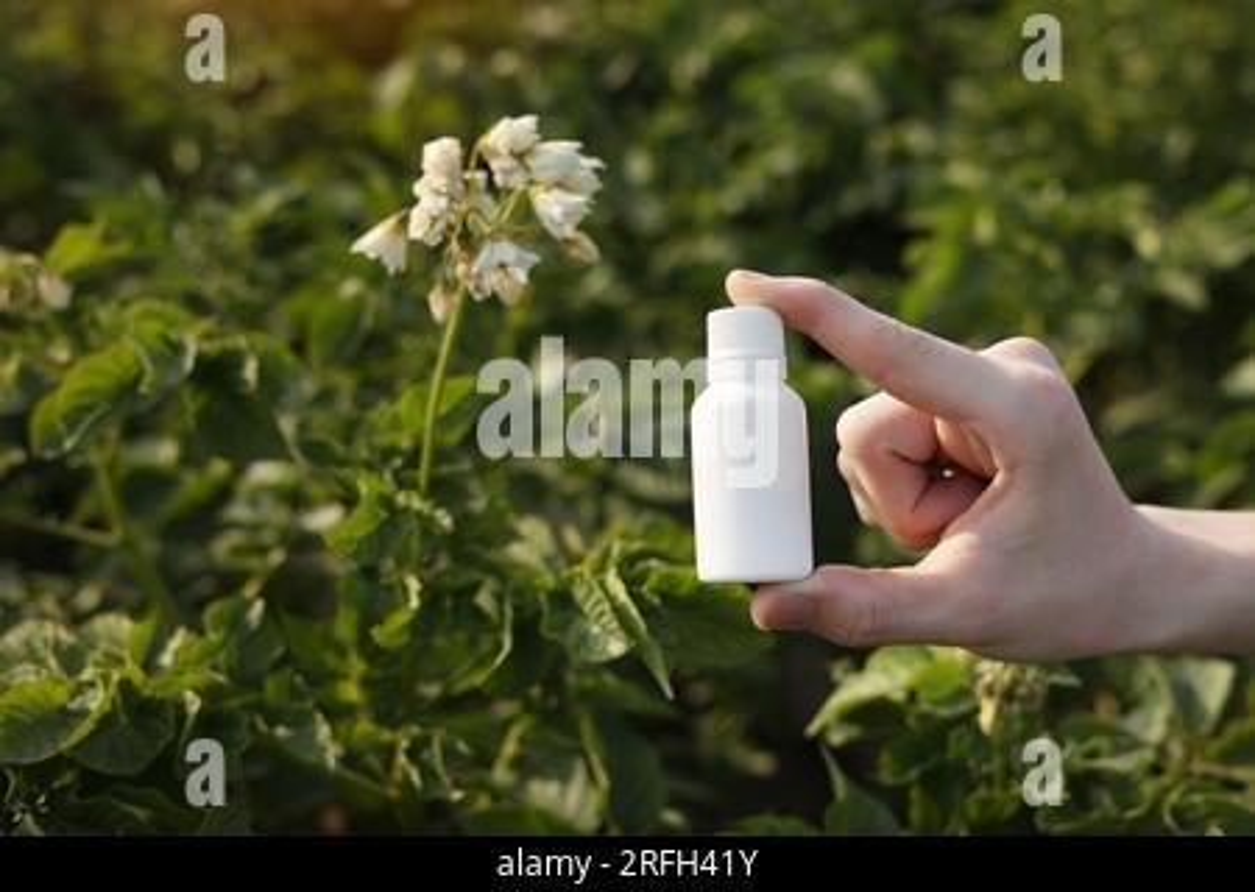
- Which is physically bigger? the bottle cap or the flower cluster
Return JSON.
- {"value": "flower cluster"}
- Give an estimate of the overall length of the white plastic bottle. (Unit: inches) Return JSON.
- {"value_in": 2.8}
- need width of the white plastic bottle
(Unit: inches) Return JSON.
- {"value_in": 1.2}
